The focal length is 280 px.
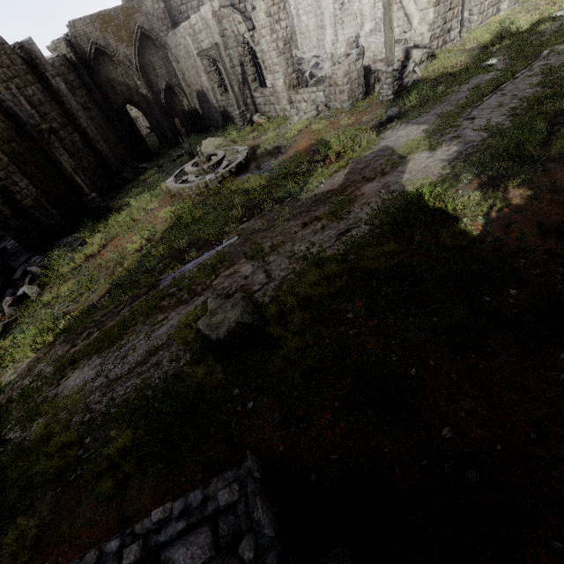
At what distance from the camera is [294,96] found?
54.5ft

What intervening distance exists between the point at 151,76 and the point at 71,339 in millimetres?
26501

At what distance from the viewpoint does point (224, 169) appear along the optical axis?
40.4 feet

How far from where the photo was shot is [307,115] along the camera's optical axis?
15219 millimetres

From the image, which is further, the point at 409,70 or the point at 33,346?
the point at 409,70

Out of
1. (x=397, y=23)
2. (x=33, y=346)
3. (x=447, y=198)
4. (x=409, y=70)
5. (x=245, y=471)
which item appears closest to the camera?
(x=245, y=471)

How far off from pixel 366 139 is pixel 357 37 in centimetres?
1211

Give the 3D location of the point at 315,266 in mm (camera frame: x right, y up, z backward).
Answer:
(770, 360, -6574)

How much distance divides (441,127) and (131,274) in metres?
11.2

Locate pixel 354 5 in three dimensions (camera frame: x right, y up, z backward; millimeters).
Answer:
(6341, 24094, -24594)

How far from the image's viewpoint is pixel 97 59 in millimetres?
22000

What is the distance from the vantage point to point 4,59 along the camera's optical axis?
15109 mm

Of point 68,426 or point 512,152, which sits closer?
point 68,426

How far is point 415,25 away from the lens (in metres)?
21.4

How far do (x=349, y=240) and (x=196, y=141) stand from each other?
19.5 meters

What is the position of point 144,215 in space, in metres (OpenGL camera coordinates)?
(-6.40, 3.09, -13.09)

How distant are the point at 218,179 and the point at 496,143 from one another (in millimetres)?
9687

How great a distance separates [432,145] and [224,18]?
16.8 m

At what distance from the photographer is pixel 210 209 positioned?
1081cm

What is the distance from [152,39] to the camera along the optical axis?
23734 mm

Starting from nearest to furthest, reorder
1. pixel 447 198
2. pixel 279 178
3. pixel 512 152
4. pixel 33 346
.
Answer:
pixel 447 198 → pixel 512 152 → pixel 33 346 → pixel 279 178

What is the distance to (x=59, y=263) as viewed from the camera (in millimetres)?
11758

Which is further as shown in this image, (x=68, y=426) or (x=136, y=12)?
(x=136, y=12)
